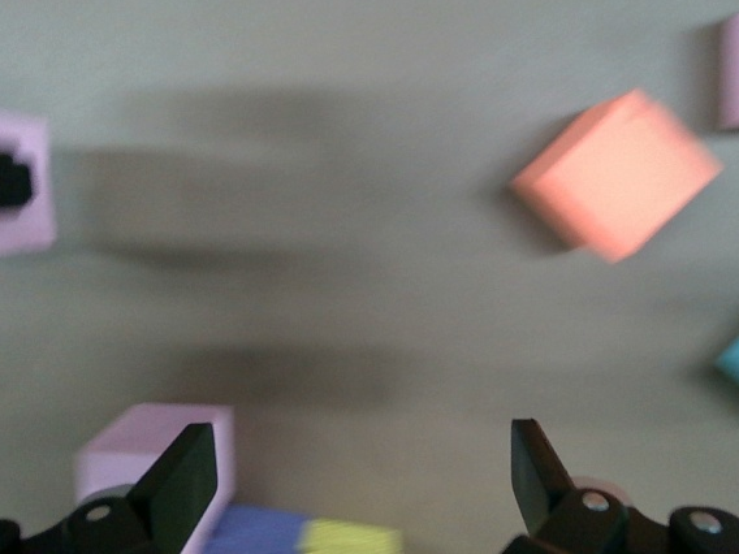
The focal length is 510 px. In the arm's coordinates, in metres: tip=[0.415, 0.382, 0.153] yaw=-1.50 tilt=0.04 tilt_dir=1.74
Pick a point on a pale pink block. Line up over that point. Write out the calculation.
Pale pink block: pixel (24, 229)
Where the gripper would land: (388, 308)
Offset right in the picture ≈ -0.188 m
Offset up in the picture ≈ 0.057 m
Picture right, in the arm's axes = (cos(yaw), sin(yaw)) = (cos(-1.50), sin(-1.50)) = (0.071, -0.997)
Picture up, in the arm's axes = (-sin(yaw), cos(yaw)) = (0.997, 0.071)
Move = offset right × picture right + offset up × picture up = -0.188 × (0.071, -0.997) + 0.057 × (0.997, 0.071) = (0.043, 0.191) m
New position = tip + move = (0.415, 0.382) + (0.043, 0.191) = (0.458, 0.573) m
Distance to move = √(0.043² + 0.191²) = 0.196 m
Lined up before the move (within 0.02 m)? 0.196 ≥ 0.02, so no
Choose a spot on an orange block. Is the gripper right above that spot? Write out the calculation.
Orange block: pixel (625, 167)
Where the gripper would land: (388, 308)
Offset right in the picture ≈ 0.123 m
Offset up in the picture ≈ 0.084 m
Picture right, in the arm's axes = (cos(yaw), sin(yaw)) = (cos(-1.50), sin(-1.50)) = (0.071, -0.997)
Picture up, in the arm's axes = (-sin(yaw), cos(yaw)) = (0.997, 0.071)
Move = offset right × picture right + offset up × picture up = 0.123 × (0.071, -0.997) + 0.084 × (0.997, 0.071) = (0.092, -0.117) m
New position = tip + move = (0.415, 0.382) + (0.092, -0.117) = (0.507, 0.265) m
Distance to move = √(0.092² + (-0.117)²) = 0.149 m
Lined up (within 0.02 m)? 0.149 ≥ 0.02, so no
